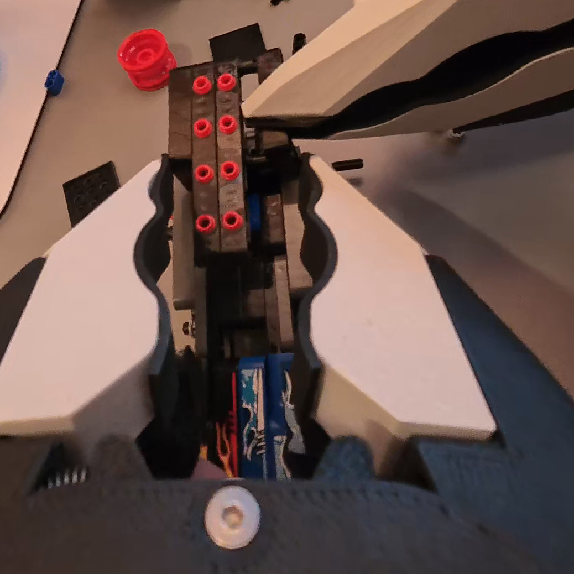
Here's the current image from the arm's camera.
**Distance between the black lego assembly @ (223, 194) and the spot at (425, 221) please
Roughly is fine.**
around 11 cm

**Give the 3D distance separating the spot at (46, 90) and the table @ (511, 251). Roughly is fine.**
around 28 cm

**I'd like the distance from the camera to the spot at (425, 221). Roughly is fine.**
around 21 cm

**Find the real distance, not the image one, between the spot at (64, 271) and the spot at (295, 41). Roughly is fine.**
around 21 cm

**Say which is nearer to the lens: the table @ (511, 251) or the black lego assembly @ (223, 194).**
the black lego assembly

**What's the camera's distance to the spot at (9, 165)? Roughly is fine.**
around 24 cm

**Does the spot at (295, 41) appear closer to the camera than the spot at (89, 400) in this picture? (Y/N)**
N

